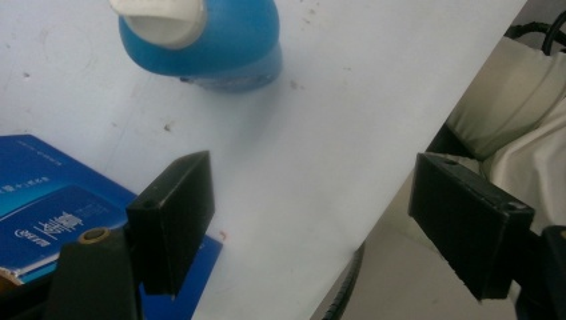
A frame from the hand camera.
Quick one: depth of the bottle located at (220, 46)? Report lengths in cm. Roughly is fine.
14

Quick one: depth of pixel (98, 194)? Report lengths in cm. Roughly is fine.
28

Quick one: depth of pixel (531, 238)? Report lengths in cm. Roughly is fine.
7

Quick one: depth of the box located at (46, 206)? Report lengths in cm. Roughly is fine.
23

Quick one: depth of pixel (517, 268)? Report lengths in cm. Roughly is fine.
7

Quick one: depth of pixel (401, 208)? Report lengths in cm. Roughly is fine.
46

